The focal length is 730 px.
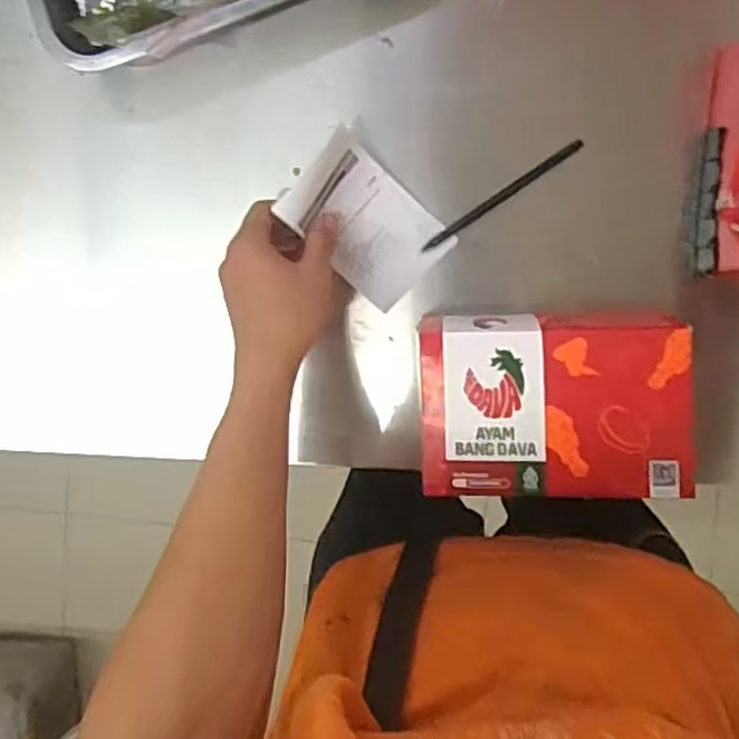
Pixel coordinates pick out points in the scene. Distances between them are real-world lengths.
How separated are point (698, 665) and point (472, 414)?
0.609 feet

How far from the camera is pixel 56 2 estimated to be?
0.50 meters

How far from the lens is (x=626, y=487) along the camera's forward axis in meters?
0.49

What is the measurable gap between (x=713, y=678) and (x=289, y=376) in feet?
0.96

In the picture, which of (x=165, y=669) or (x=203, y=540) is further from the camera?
(x=203, y=540)

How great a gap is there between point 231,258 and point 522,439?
230 mm

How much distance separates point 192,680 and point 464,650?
161mm

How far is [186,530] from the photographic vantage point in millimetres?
403

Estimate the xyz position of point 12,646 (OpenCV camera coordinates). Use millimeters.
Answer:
(-678, 511, 1485)

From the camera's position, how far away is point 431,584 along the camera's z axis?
19.66 inches

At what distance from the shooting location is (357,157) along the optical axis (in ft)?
1.66

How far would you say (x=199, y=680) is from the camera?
36.0 centimetres

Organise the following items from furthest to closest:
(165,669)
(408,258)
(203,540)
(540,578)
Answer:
1. (408,258)
2. (540,578)
3. (203,540)
4. (165,669)

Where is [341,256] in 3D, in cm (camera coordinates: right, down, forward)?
(-2.1, -8.7, 53.3)

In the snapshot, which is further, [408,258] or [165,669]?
[408,258]

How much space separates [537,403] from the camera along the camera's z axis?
19.15 inches

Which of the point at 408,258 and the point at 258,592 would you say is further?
the point at 408,258

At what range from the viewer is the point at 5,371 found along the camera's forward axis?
1.47 m

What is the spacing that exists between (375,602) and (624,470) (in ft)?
0.60

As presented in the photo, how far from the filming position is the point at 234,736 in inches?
14.35

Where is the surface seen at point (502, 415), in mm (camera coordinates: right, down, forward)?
(89, 27, 492)

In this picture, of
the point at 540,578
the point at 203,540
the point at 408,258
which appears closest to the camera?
the point at 203,540

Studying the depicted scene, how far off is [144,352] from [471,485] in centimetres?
135.2
